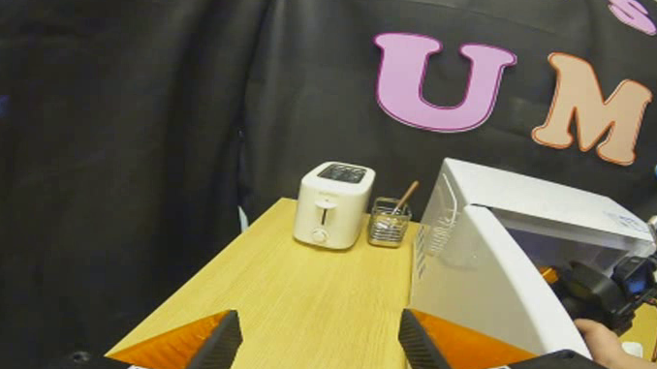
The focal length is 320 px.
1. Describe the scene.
A light wooden table stands against a dark curtain-like backdrop with large colourful letters on it. On the table are a white toaster, a small wire basket with a wooden-handled utensil, and a white microwave with its door open. At the right, part of a hand is visible with a dark device near the microwave, and the gripper's orange and black fingers show at the bottom.
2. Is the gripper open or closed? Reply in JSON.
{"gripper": "open"}
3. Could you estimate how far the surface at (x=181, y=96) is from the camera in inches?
Around 21.6 inches
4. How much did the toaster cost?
The photo can't show what the toaster cost.
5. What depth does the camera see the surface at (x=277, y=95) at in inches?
Around 28.1 inches
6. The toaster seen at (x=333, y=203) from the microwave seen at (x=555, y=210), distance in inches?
Around 14.0 inches
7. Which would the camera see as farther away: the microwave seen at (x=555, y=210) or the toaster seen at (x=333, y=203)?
The toaster
